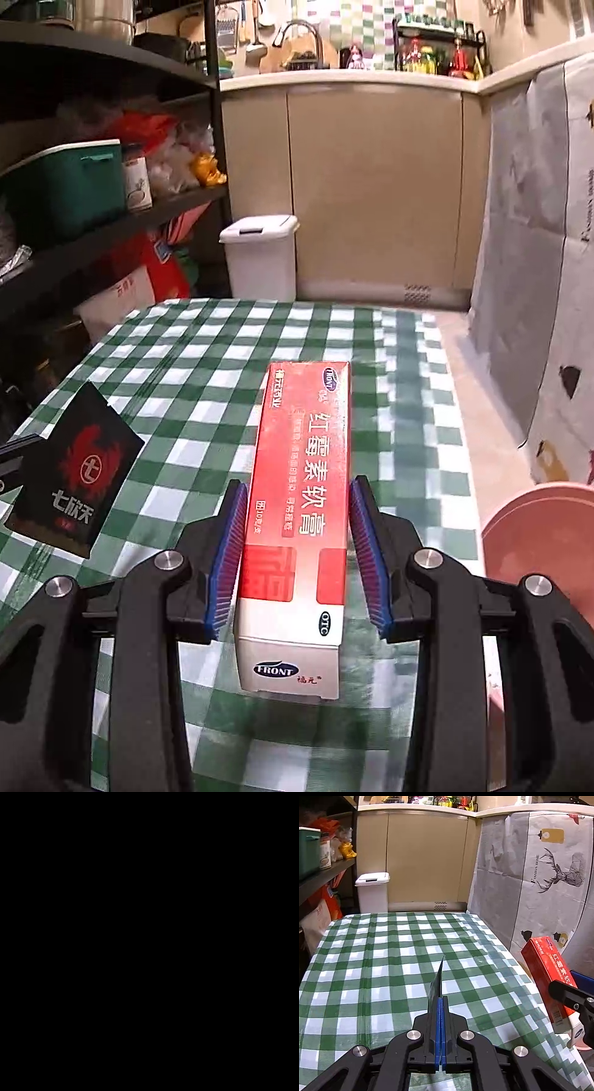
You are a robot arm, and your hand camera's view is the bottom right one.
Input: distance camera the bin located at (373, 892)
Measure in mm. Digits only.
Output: 876
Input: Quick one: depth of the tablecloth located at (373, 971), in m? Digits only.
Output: 0.31
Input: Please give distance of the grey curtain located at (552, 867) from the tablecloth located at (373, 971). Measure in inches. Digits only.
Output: 26
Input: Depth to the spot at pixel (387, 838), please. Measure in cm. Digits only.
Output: 93
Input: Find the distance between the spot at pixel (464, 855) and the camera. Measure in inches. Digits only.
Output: 45
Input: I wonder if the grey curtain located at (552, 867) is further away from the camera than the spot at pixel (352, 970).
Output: yes
